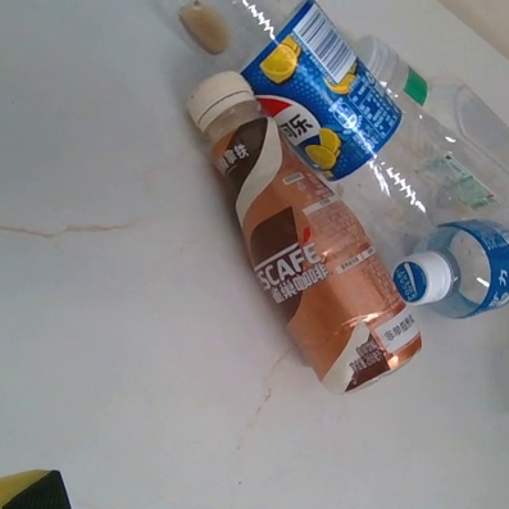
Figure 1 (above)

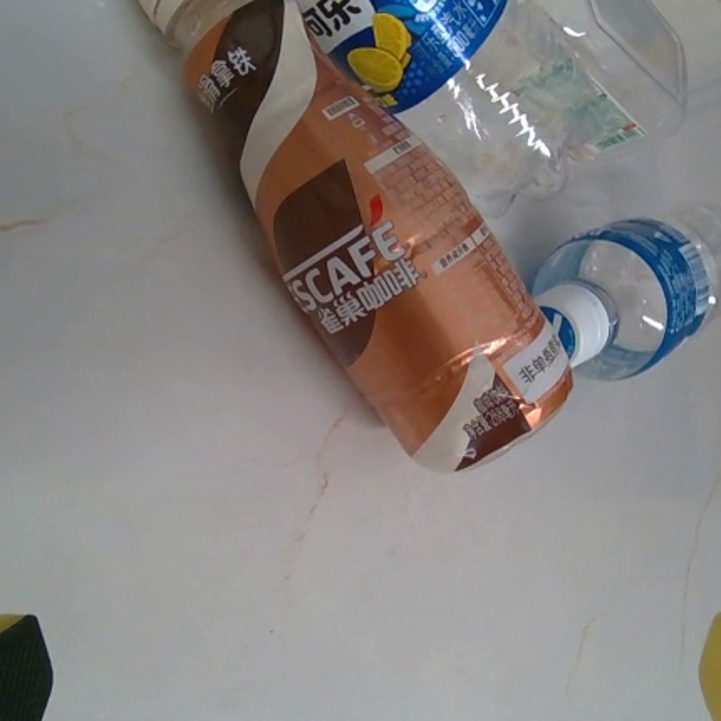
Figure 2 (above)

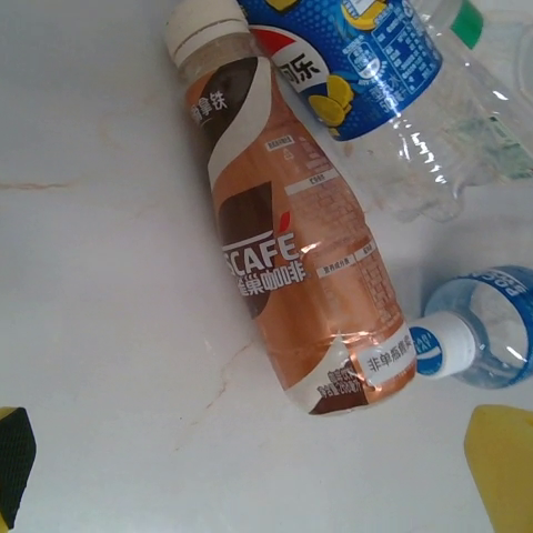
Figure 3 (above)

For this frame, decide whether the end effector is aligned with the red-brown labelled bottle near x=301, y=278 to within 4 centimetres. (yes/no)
Yes.
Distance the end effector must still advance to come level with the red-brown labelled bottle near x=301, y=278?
7.0 centimetres.
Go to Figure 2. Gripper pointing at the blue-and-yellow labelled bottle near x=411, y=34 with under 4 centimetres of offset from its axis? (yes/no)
No.
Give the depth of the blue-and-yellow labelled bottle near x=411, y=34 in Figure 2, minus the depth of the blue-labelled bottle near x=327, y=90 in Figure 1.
-5.6 centimetres.
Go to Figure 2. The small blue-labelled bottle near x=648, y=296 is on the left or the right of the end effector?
Right.
